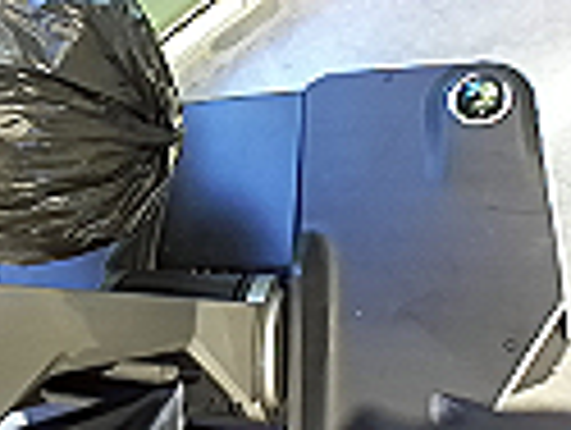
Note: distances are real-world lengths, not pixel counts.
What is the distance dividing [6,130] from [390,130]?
1.120 ft

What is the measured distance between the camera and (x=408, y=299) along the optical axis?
0.386 metres

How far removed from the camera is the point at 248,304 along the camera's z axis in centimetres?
32.2

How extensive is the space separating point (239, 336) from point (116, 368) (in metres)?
0.088

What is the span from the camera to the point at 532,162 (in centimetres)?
39.6

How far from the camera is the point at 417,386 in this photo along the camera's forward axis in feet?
1.201

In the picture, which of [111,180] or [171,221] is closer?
[111,180]

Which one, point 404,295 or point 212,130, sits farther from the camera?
point 212,130

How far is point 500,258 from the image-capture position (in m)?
0.382

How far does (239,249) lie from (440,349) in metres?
0.223

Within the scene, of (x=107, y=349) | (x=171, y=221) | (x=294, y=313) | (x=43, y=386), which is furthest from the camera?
(x=171, y=221)

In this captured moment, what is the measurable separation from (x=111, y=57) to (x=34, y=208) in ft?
0.362

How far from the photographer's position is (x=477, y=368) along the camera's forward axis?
36.1cm

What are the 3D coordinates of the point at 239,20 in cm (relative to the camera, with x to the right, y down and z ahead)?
(-9.5, -40.0, 84.3)

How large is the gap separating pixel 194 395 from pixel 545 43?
0.757m

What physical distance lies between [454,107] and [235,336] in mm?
303

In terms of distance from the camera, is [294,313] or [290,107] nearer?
[294,313]

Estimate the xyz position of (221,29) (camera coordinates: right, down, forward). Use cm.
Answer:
(-13.3, -38.5, 84.8)

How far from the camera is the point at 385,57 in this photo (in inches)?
29.95

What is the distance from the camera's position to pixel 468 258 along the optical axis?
0.387m

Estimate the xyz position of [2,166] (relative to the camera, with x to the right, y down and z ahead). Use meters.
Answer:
(-0.165, -0.028, 0.228)

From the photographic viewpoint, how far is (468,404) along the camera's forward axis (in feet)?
0.300

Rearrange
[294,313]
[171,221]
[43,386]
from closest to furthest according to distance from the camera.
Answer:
1. [43,386]
2. [294,313]
3. [171,221]
